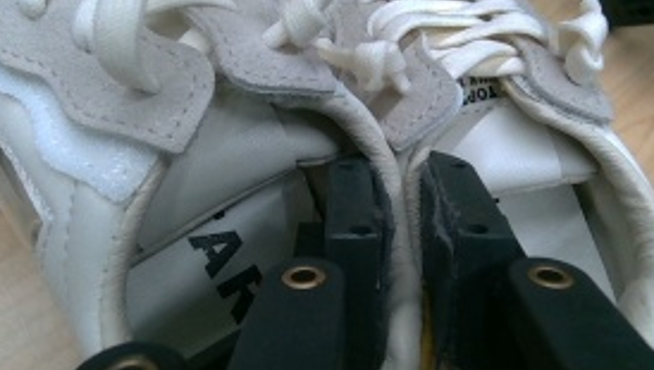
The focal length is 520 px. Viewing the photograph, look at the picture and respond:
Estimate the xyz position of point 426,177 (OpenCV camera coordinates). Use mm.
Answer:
(19, -1, 98)

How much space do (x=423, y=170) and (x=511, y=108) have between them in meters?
0.034

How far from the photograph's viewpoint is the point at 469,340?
0.258 feet

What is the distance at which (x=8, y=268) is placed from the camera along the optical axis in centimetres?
18.5

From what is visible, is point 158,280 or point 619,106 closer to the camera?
point 158,280

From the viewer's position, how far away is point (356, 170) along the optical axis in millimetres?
97

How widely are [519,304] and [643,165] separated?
18.7 centimetres

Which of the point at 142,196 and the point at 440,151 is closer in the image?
the point at 142,196

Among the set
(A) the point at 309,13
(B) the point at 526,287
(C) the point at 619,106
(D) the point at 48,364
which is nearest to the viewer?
(B) the point at 526,287

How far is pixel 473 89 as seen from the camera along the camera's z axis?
0.117 meters

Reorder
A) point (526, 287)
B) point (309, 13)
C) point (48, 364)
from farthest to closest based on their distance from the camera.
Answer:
point (48, 364) → point (309, 13) → point (526, 287)

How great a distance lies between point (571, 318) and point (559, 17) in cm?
22.4

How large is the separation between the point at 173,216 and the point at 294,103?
0.030 m

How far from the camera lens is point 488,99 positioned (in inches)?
4.65

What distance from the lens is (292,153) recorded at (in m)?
0.099

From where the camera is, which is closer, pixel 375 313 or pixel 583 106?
pixel 375 313

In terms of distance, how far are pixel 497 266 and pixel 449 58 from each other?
54mm

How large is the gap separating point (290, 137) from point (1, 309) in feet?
0.462

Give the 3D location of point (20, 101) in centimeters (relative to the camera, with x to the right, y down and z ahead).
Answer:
(-5.2, -1.4, 9.0)

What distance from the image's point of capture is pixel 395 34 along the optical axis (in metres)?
0.114

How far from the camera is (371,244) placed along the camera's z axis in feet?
0.252

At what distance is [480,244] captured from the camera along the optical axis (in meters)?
0.075

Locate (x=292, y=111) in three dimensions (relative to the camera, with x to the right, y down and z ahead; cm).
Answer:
(-0.7, -1.4, 9.9)
